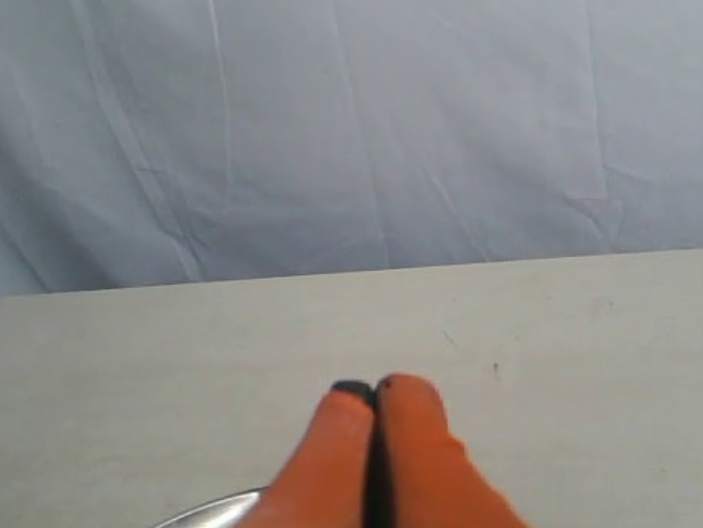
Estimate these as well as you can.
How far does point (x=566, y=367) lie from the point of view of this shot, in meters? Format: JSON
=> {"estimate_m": 0.521}
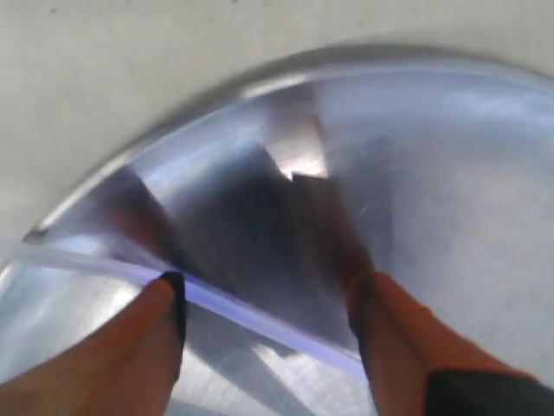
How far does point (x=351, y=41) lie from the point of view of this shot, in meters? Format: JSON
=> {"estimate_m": 0.109}
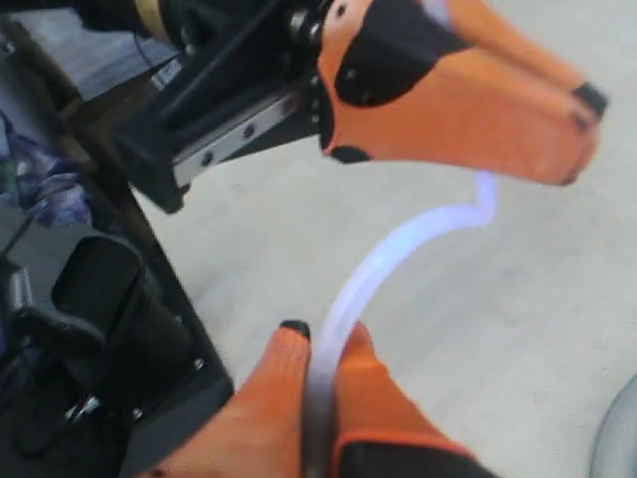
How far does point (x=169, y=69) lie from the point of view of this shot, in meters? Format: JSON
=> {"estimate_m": 1.975}
